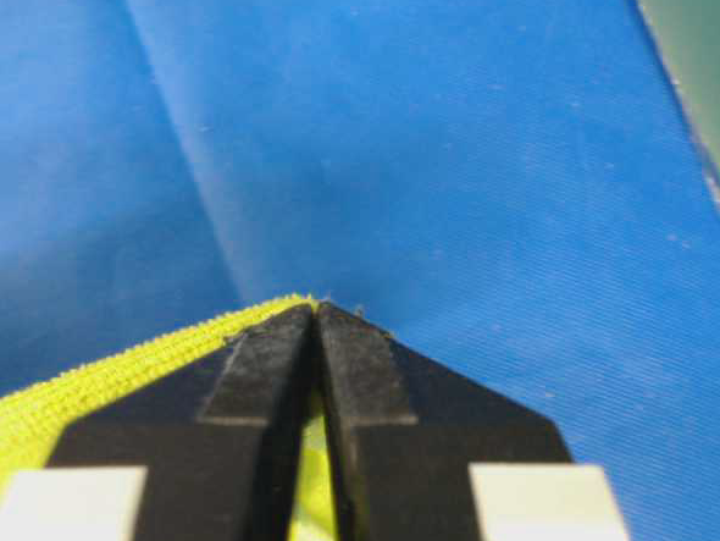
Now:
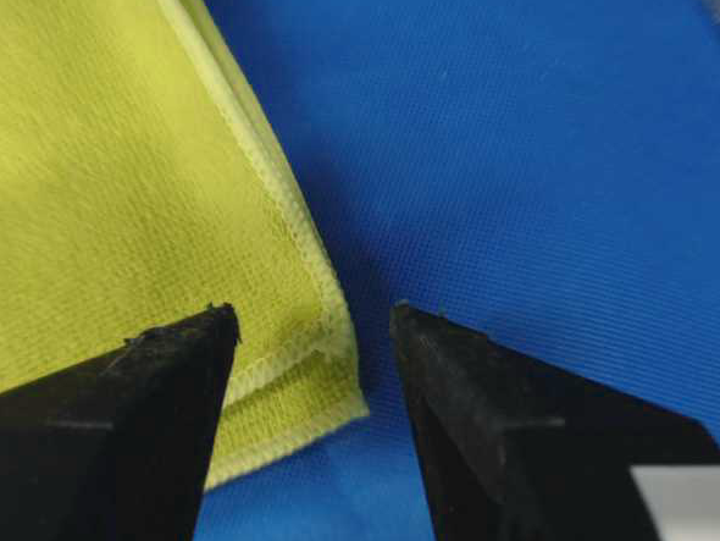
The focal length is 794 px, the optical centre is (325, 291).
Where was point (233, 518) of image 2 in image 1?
out of view
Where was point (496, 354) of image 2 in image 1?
on the gripper
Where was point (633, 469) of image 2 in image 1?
on the gripper
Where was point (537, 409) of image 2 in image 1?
on the gripper
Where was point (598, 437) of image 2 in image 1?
on the gripper
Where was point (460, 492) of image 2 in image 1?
on the gripper
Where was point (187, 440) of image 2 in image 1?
on the gripper
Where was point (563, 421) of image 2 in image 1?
on the gripper
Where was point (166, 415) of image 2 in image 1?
on the gripper
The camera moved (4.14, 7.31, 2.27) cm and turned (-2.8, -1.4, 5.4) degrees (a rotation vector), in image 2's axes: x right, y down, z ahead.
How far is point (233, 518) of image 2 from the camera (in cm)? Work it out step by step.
Match in image 1: out of view, so can't triangulate
Estimated depth: about 20.5 cm
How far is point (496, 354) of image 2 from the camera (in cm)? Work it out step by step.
Match in image 1: it moves with the camera, so can't triangulate
Estimated depth: about 11.8 cm
